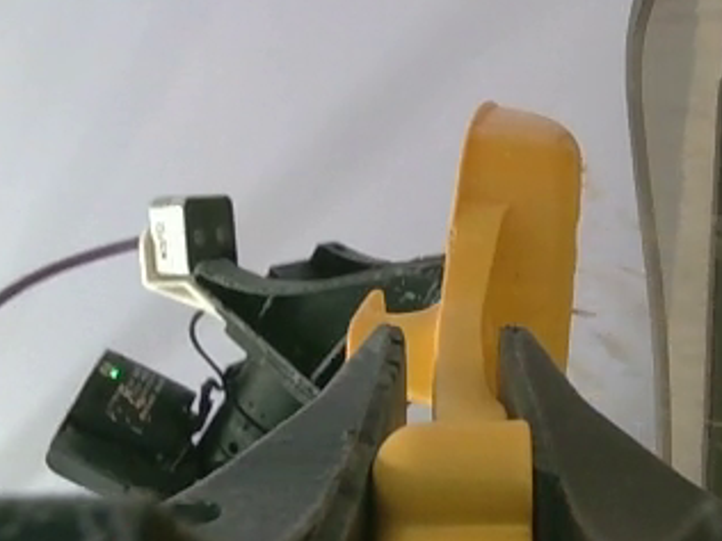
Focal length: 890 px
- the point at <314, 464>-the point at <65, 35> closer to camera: point at <314, 464>
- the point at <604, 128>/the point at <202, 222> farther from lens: point at <604, 128>
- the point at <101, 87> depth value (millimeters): 945
